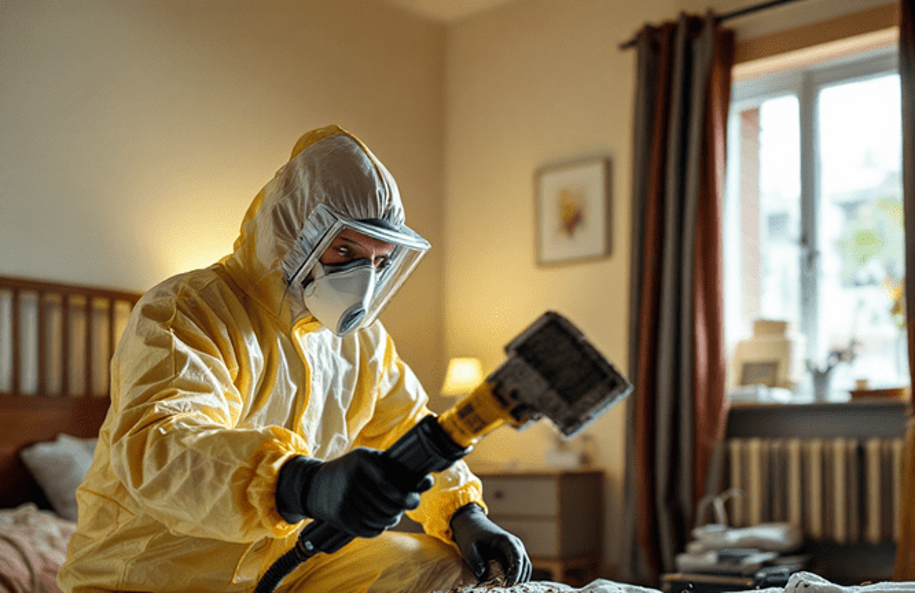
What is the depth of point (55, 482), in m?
3.203
